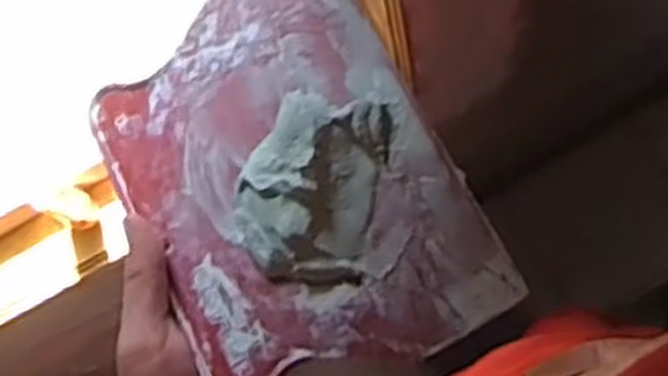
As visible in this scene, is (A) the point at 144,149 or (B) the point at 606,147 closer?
(A) the point at 144,149

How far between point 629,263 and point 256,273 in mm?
1556

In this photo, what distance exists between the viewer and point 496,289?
39.1 centimetres

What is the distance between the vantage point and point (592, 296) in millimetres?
1841

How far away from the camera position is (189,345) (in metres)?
0.440

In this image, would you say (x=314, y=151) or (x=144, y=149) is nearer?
(x=314, y=151)

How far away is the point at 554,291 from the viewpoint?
6.075 feet

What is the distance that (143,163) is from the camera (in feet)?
1.559

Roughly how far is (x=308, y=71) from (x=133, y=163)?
98 mm

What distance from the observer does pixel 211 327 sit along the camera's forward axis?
1.451 feet

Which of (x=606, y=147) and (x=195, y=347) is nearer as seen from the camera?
(x=195, y=347)

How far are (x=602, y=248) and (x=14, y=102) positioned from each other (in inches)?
49.27

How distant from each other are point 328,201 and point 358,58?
2.68 inches

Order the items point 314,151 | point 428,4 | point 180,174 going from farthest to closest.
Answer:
1. point 428,4
2. point 180,174
3. point 314,151

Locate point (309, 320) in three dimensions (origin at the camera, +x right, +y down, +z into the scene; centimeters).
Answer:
(-1.0, 5.6, 42.1)

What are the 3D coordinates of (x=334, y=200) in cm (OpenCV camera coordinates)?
(0.0, 0.5, 41.8)

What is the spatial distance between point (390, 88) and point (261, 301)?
10.8cm

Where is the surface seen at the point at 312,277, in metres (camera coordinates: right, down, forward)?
(-0.009, 0.038, 0.421)

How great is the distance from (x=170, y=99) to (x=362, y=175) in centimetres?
11.3

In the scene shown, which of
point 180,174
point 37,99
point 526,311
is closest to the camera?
point 180,174

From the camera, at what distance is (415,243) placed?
408 mm

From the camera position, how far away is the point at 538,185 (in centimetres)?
185.4

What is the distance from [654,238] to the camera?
1874 mm
